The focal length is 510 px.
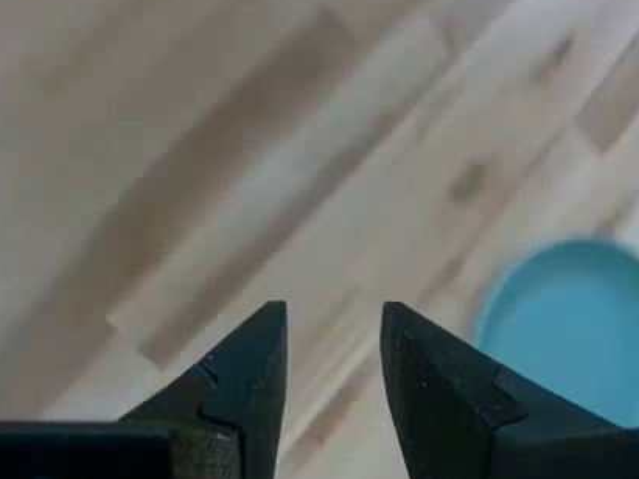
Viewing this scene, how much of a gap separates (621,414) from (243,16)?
0.392m

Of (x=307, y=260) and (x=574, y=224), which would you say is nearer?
(x=307, y=260)

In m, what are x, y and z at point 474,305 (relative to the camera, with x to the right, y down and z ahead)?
(0.106, 0.045, 0.351)

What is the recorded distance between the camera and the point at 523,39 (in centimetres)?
37.1

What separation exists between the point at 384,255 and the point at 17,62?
0.784ft

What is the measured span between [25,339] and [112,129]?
0.122 meters

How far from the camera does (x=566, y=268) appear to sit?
37.2 centimetres

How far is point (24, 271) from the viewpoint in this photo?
0.846 feet

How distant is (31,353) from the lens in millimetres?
258

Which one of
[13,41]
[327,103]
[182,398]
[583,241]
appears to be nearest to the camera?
[182,398]

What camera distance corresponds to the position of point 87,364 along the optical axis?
0.877 ft

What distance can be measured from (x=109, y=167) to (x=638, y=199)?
38.8 cm

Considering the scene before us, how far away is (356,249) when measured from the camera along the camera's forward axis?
32.2 centimetres

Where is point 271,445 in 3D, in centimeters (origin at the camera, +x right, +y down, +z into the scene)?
(-0.8, 3.3, 8.0)

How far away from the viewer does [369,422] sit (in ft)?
1.057

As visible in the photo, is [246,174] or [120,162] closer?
[120,162]

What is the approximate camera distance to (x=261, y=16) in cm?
30.6

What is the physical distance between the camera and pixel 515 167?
1.199 feet

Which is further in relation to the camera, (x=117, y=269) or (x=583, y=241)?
(x=583, y=241)

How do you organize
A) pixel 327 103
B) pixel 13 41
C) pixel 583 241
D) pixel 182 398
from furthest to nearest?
1. pixel 583 241
2. pixel 327 103
3. pixel 13 41
4. pixel 182 398

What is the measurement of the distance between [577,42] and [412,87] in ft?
0.491

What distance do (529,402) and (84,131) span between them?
27.0cm

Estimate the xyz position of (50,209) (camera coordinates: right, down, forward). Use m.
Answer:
(-0.145, -0.016, 0.263)
